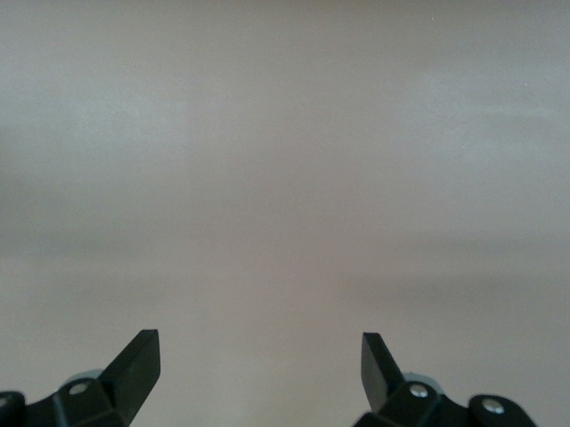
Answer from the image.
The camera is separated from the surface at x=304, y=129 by 528 mm.
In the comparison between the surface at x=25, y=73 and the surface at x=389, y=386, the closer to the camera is the surface at x=389, y=386.
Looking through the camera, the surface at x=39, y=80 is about 529 mm away.
